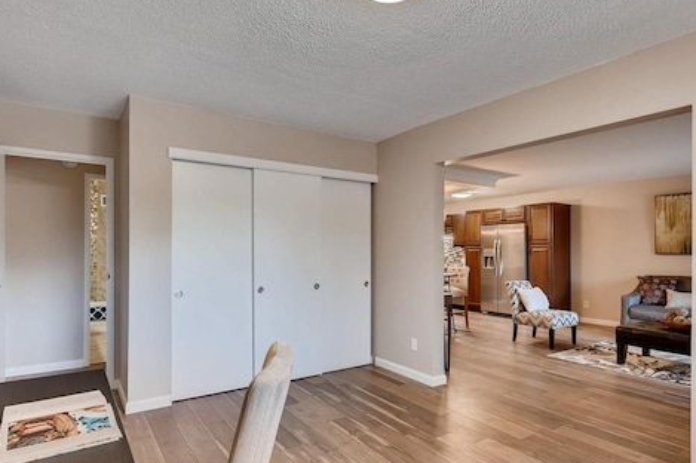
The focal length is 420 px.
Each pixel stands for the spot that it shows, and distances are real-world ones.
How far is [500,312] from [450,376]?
4.10m

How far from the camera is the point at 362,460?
7.82 ft

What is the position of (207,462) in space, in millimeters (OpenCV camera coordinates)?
(-810, 1326, 2317)

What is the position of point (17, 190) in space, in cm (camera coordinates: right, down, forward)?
(-315, -38, 389)

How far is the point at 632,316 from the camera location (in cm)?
588

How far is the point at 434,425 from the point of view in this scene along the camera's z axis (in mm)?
2895

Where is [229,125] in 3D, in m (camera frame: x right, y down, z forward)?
(-1.01, -0.89, 3.55)

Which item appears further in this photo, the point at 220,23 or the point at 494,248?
the point at 494,248

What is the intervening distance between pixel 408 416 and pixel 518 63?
8.12 ft

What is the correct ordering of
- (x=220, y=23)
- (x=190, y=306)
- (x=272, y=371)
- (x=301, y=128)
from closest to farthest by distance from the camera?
1. (x=272, y=371)
2. (x=220, y=23)
3. (x=190, y=306)
4. (x=301, y=128)

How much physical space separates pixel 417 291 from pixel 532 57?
213 centimetres

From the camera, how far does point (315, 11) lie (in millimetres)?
2035

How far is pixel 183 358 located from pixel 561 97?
10.9 feet

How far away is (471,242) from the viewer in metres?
8.45

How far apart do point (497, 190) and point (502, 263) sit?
1.33 metres

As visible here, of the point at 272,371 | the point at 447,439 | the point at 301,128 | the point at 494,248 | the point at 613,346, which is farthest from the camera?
the point at 494,248

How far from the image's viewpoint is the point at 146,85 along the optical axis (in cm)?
289

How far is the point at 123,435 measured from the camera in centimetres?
113

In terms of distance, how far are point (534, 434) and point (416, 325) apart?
1358 millimetres

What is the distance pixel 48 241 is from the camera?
13.1ft

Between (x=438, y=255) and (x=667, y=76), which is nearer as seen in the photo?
(x=667, y=76)

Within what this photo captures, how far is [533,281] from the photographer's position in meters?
7.27

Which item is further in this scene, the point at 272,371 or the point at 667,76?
the point at 667,76
